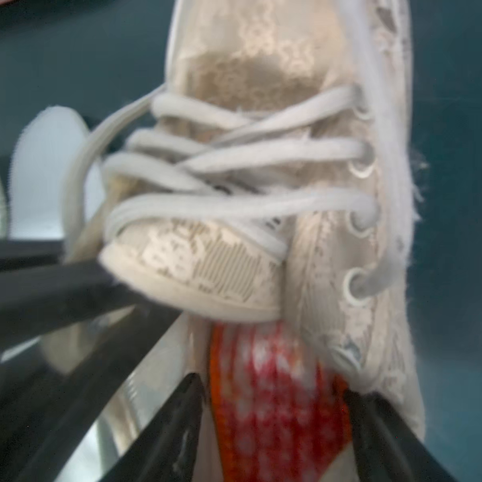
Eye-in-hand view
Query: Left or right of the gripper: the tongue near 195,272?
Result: Pretty sure it's left.
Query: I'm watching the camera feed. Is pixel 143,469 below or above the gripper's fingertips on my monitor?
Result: Pixel 143,469 appears below the gripper's fingertips in the photo.
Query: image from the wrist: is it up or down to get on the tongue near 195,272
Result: In the picture, up.
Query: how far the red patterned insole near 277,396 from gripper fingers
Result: Approximately 9 mm.
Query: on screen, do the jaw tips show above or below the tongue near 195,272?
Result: In the frame, the jaw tips are below the tongue near 195,272.
